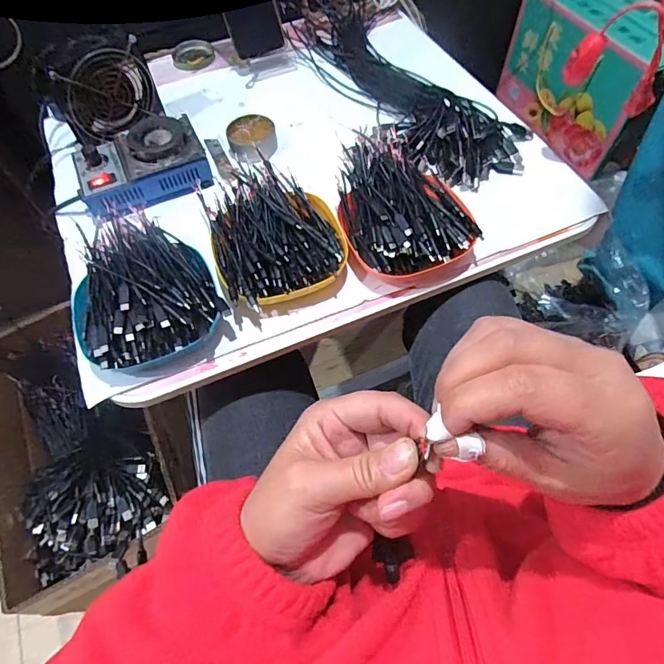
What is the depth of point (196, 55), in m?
0.748
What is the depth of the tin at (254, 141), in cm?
62.2
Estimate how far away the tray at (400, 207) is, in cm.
51.8
